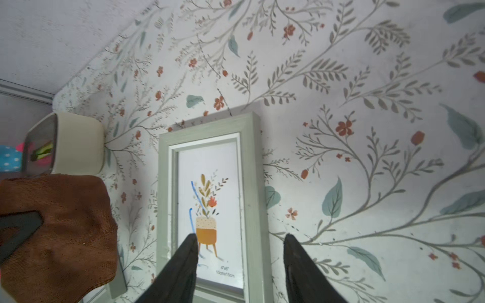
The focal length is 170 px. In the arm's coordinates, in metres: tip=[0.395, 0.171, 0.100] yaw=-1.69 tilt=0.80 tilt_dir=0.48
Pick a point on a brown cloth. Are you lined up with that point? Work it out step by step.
Brown cloth: at (60, 236)
Spot straight below the gripper: (283, 217)
Error right in the picture ≈ -0.210 m
Error up in the picture ≈ -0.023 m
Picture right, in the arm's axes = (cos(yaw), sin(yaw)) = (cos(-1.69), sin(-1.69)) = (-0.119, -0.993)
Picture up, in the arm's axes = (-sin(yaw), cos(yaw)) = (0.993, -0.119)
Move = error right × picture right + error up × picture up = -0.210 × (-0.119, -0.993) + (-0.023) × (0.993, -0.119) = (0.002, 0.211) m
Goal = tip + move = (0.395, 0.171) + (0.002, 0.211) = (0.397, 0.382) m
Length of the move = √(0.002² + 0.211²) = 0.211 m
Lined up (within 0.02 m)? 0.211 ≥ 0.02, so no
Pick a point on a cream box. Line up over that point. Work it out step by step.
Cream box: at (76, 144)
Spot straight below the gripper: (283, 217)
Error right in the picture ≈ -0.354 m
Error up in the picture ≈ 0.089 m
Picture right, in the arm's axes = (cos(yaw), sin(yaw)) = (cos(-1.69), sin(-1.69)) = (-0.119, -0.993)
Picture up, in the arm's axes = (-sin(yaw), cos(yaw)) = (0.993, -0.119)
Move = error right × picture right + error up × picture up = -0.354 × (-0.119, -0.993) + 0.089 × (0.993, -0.119) = (0.131, 0.341) m
Goal = tip + move = (0.395, 0.171) + (0.131, 0.341) = (0.526, 0.512) m
Length of the move = √(0.131² + 0.341²) = 0.365 m
Lined up to begin with (within 0.02 m)? 0.365 ≥ 0.02, so no
